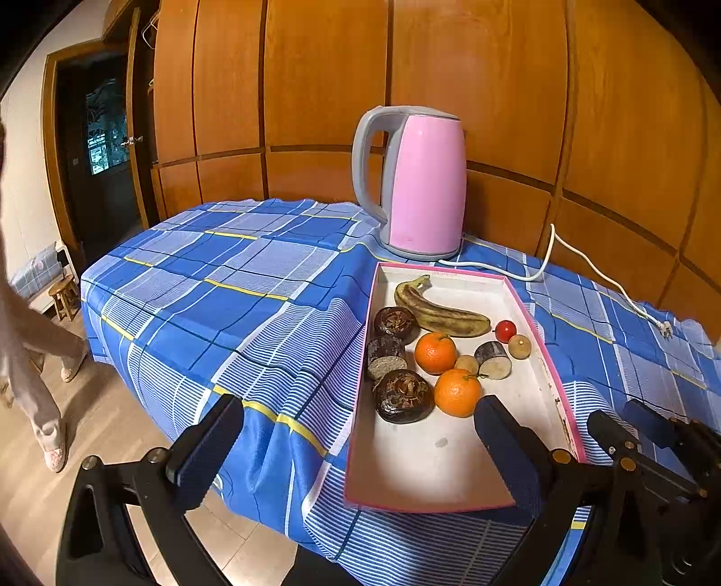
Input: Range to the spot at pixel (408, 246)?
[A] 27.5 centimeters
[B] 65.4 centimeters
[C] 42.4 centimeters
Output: C
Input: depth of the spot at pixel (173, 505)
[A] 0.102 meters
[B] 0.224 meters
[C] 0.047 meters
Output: C
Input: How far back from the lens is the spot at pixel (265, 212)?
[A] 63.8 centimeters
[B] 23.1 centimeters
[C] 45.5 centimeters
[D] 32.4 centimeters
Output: A
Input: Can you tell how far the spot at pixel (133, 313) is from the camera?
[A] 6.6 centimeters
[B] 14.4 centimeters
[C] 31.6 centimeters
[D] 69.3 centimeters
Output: C
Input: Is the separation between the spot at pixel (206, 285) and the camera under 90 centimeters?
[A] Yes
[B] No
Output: A
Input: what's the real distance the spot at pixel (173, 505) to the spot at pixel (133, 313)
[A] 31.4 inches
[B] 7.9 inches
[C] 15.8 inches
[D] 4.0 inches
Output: C
